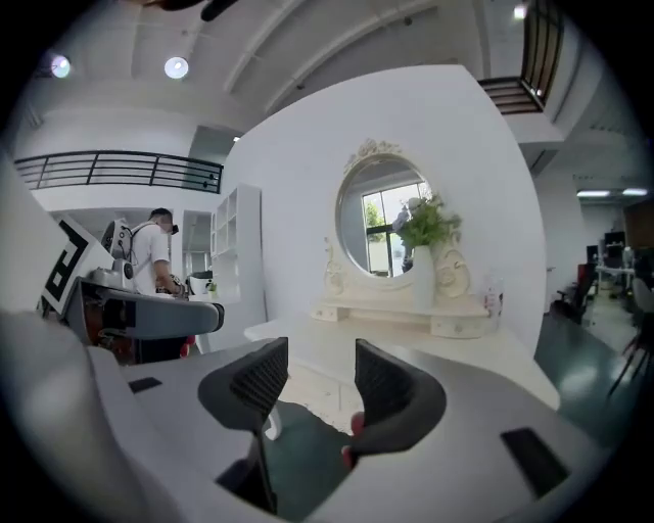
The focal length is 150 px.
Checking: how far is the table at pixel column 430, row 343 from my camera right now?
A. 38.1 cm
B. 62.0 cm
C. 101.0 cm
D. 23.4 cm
A. 38.1 cm

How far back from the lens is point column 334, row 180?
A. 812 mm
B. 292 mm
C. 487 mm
A. 812 mm

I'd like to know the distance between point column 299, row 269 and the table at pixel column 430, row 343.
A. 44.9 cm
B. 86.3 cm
B. 86.3 cm

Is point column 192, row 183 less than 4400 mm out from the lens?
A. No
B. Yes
B. Yes

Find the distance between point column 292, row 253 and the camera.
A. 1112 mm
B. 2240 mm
A. 1112 mm

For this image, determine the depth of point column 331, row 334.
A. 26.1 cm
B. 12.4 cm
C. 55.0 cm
C. 55.0 cm

